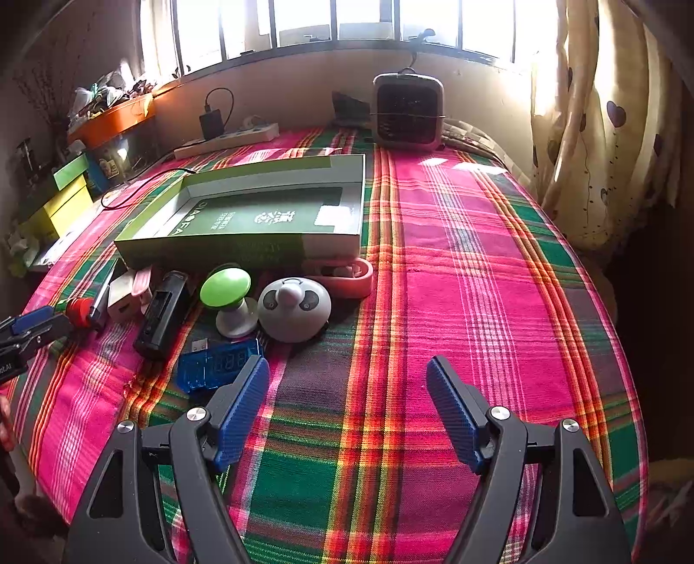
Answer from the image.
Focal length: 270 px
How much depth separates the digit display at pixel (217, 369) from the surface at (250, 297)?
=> 0.052 m
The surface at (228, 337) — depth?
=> 0.158 m
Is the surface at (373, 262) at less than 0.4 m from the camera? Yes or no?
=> yes
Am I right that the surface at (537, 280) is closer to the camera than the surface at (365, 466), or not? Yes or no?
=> no
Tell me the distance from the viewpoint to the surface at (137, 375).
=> 0.136 m
